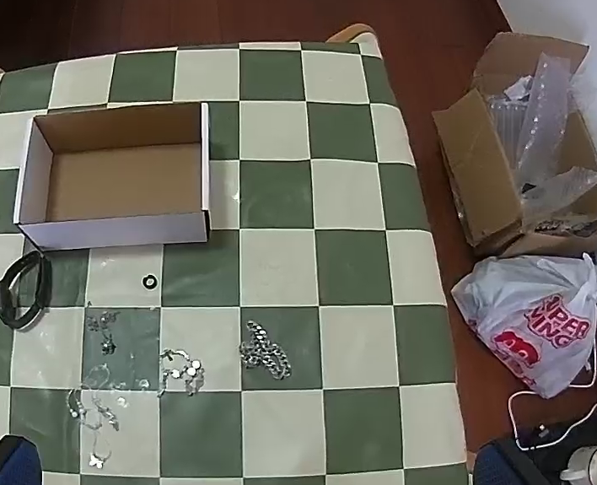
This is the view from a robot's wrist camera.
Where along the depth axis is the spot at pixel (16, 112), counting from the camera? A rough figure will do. Around 54 cm.
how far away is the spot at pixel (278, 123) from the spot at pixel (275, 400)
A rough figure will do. Around 30 cm.
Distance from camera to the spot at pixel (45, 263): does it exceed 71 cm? No.
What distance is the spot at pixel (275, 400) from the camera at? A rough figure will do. Around 46 cm.
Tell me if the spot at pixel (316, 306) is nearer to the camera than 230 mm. No.
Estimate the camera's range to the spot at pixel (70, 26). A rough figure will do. Around 114 cm.
